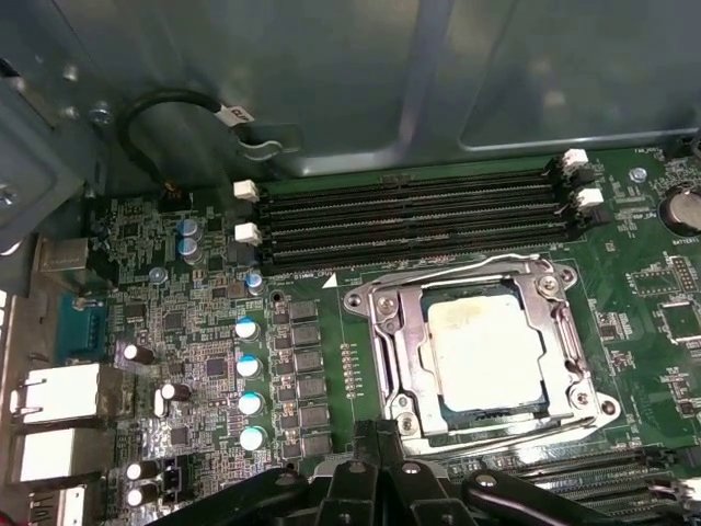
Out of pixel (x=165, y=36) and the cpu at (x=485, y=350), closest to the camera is pixel (x=165, y=36).
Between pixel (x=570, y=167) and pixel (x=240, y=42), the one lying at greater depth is pixel (x=570, y=167).
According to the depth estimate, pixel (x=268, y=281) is 18.7 centimetres from the camera.
